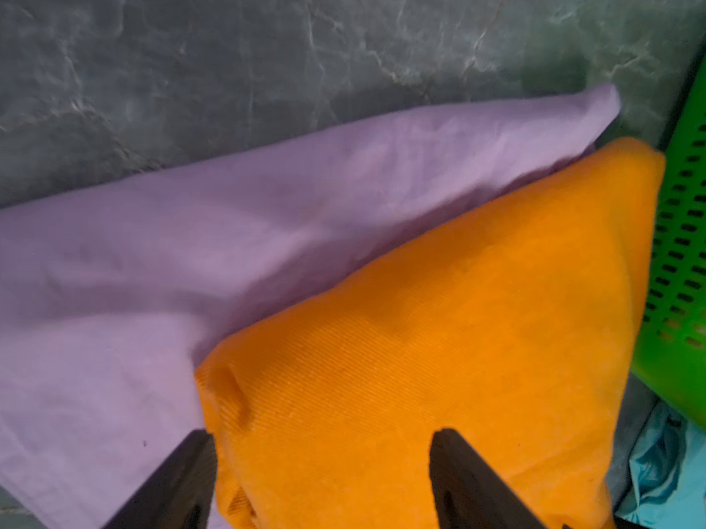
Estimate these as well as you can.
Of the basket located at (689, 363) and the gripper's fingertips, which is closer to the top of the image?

The basket located at (689, 363)

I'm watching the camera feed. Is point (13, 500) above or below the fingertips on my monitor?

Below

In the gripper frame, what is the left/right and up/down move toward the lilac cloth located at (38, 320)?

Left: 92 millimetres, up: 22 millimetres

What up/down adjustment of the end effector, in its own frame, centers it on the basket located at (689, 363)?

Down: 37 millimetres

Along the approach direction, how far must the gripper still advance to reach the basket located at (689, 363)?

71 millimetres

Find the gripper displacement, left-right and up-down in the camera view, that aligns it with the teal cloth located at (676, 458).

Right: 341 millimetres, down: 208 millimetres

